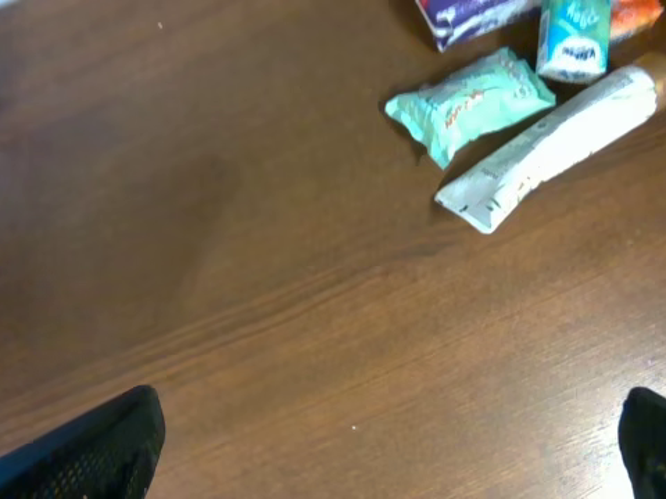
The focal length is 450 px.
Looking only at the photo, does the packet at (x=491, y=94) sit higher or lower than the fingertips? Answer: higher
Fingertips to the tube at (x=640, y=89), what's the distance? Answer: 0.364 meters
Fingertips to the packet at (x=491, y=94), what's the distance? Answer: 0.326 meters
